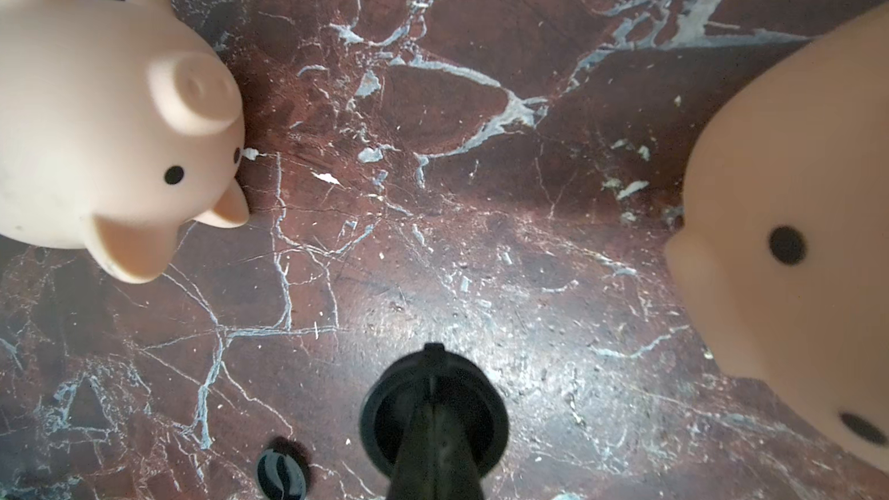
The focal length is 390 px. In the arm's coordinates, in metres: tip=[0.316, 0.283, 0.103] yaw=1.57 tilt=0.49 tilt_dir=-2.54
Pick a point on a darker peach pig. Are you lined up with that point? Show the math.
Darker peach pig: pixel (842, 252)
Spot straight below the gripper: (490, 306)
Error right in the picture ≈ 0.077 m
Error up in the picture ≈ 0.044 m
Picture right, in the arm's axes = (cos(yaw), sin(yaw)) = (cos(1.57), sin(1.57)) = (0.001, 1.000)
Picture up, in the arm's axes = (-sin(yaw), cos(yaw)) = (-1.000, 0.001)
Move = error right × picture right + error up × picture up = 0.077 × (0.001, 1.000) + 0.044 × (-1.000, 0.001) = (-0.044, 0.077) m
Target = tip + move = (0.316, 0.283) + (-0.044, 0.077) = (0.272, 0.360) m
Distance to move = √((-0.044)² + 0.077²) = 0.089 m
Lined up (within 0.02 m)? 0.089 ≥ 0.02, so no
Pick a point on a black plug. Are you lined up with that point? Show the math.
Black plug: pixel (283, 476)
Spot straight below the gripper: (490, 306)
Error right in the picture ≈ -0.122 m
Error up in the picture ≈ -0.109 m
Picture right, in the arm's axes = (cos(yaw), sin(yaw)) = (cos(1.57), sin(1.57)) = (0.001, 1.000)
Picture up, in the arm's axes = (-sin(yaw), cos(yaw)) = (-1.000, 0.001)
Move = error right × picture right + error up × picture up = -0.122 × (0.001, 1.000) + (-0.109) × (-1.000, 0.001) = (0.109, -0.122) m
Target = tip + move = (0.316, 0.283) + (0.109, -0.122) = (0.425, 0.161) m
Distance to move = √(0.109² + (-0.122)²) = 0.164 m
Lined up (within 0.02 m)? 0.164 ≥ 0.02, so no
